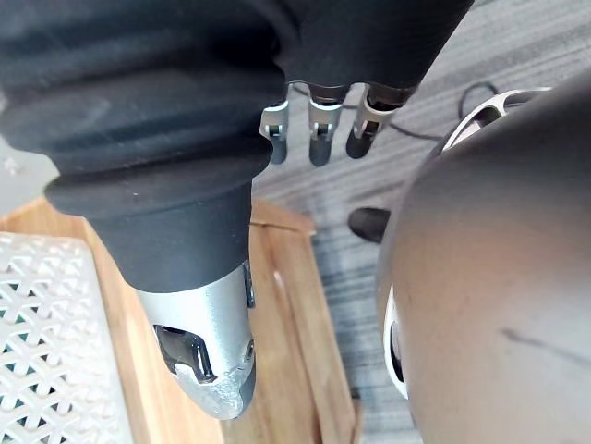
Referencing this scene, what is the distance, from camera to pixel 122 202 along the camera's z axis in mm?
48

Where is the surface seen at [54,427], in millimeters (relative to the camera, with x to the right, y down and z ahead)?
(-120, 101, 140)

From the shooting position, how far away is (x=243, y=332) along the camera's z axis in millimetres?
83

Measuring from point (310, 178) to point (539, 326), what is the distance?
0.59 metres

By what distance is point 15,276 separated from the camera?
0.15 meters

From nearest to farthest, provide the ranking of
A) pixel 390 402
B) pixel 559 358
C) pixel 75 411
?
1. pixel 559 358
2. pixel 75 411
3. pixel 390 402

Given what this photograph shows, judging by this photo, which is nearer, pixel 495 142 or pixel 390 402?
pixel 495 142

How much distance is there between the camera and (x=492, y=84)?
1.734 feet

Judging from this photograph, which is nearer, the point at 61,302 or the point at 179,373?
the point at 179,373

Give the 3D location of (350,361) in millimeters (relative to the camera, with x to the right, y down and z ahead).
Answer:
(130, 268, 579)

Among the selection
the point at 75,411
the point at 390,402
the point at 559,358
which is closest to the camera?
the point at 559,358

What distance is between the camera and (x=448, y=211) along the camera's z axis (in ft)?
0.22

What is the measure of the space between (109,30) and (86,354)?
19.2 centimetres

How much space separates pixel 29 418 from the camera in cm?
13.2

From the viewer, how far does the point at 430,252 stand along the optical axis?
70mm

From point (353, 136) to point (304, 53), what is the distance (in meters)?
0.12

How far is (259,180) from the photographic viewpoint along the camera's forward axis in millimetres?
679

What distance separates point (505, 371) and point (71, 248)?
0.728 feet

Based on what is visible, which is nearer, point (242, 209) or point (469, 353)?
point (242, 209)

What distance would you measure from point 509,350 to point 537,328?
0.063 feet

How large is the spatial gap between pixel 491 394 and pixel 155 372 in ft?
0.61

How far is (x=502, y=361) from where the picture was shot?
6.2 cm

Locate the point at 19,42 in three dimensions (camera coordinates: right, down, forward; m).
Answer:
(-0.034, -0.024, 0.034)
